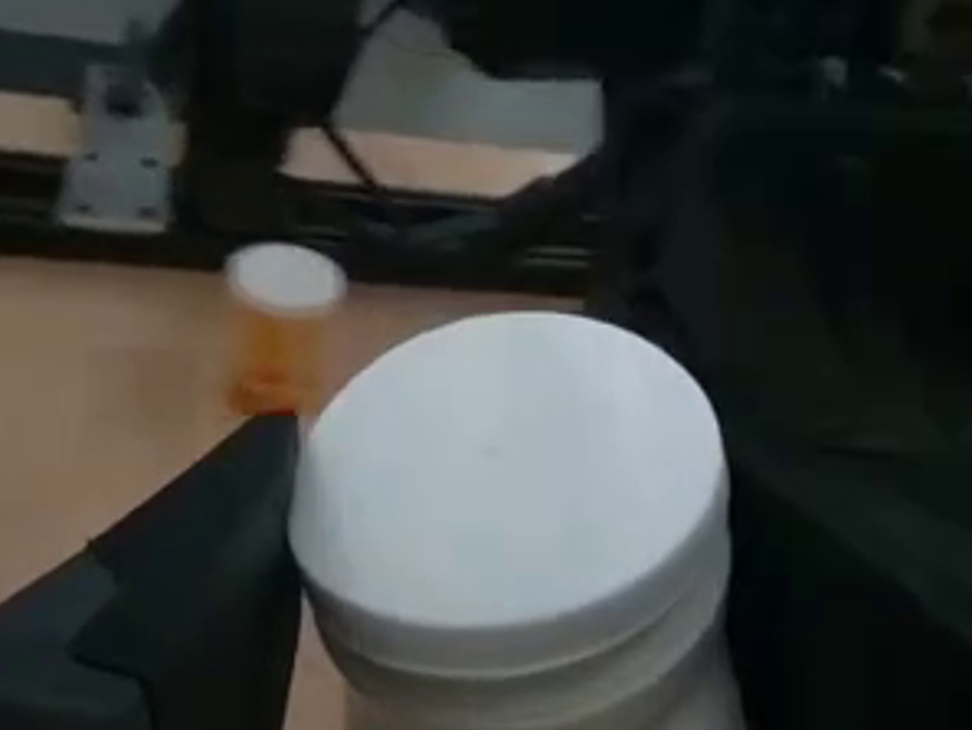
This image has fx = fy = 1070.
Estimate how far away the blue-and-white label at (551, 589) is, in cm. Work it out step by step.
Real span ≈ 3.3 cm
Endpoints: (313, 603), (728, 579)
Apparent span = √((728 - 313)² + (603 - 579)²) = 416 px
Depth = focal length × real span / apparent span = 1070 × 3.3 / 416 = 8.5 cm
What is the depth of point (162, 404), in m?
0.454
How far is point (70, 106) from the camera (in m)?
0.636
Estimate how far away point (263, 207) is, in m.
0.543
